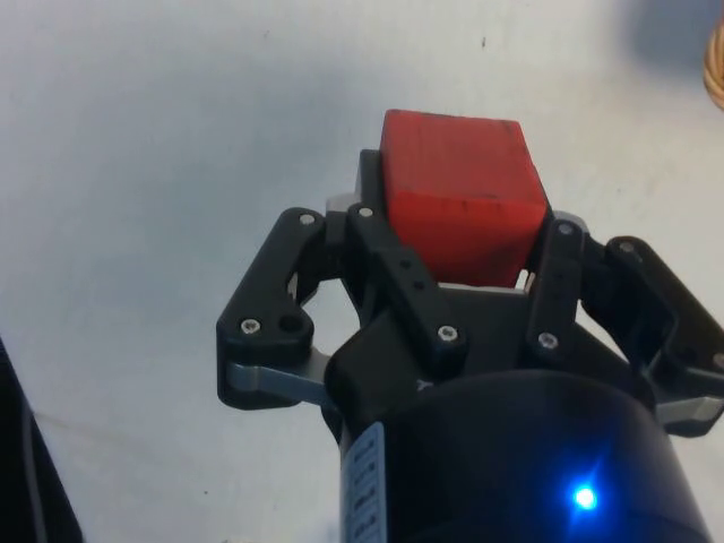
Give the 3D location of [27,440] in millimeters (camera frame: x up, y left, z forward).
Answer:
(-129, 276, 570)

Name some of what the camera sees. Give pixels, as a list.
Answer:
- cube [458,199]

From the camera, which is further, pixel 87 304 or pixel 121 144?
pixel 87 304

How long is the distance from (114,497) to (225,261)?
308 millimetres

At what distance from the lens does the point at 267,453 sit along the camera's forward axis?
0.578m

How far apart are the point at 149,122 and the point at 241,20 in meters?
0.077

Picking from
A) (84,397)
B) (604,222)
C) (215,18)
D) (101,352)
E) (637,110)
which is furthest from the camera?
(84,397)

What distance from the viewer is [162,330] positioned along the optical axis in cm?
47.6

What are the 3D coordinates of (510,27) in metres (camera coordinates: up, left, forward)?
(0.124, -0.071, 0.335)

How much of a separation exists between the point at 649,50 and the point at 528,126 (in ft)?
0.221

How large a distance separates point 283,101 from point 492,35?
0.110m

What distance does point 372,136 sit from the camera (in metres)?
0.374

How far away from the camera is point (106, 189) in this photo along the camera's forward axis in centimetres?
39.6

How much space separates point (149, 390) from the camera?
520 millimetres

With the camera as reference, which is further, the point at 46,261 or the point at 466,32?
the point at 46,261

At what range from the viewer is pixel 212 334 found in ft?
1.575

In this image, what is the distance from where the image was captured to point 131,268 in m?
0.437

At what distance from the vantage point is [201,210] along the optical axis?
1.336ft
